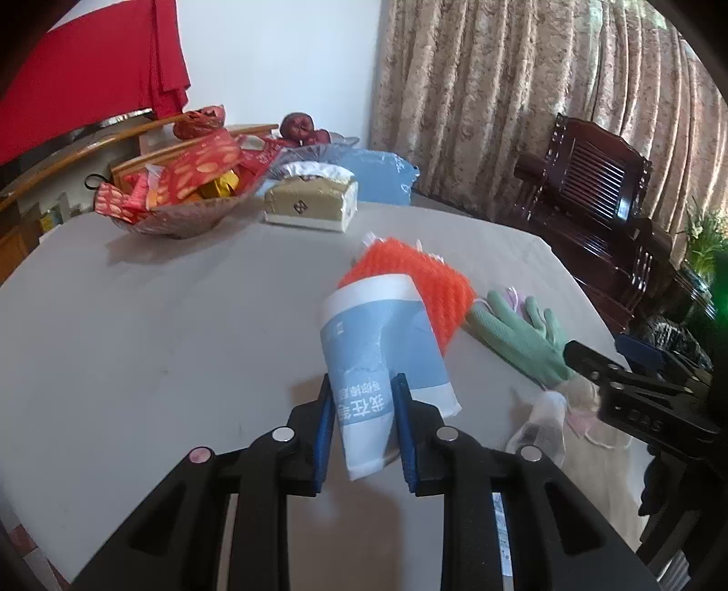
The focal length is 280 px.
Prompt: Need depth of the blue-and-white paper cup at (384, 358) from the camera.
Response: 0.106m.

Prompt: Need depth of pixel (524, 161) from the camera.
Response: 0.920m.

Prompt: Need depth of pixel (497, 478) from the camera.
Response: 0.060m.

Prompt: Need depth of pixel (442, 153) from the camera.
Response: 1.842m.

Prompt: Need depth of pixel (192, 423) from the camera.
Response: 0.154m.

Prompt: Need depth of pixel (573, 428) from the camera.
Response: 0.168m.

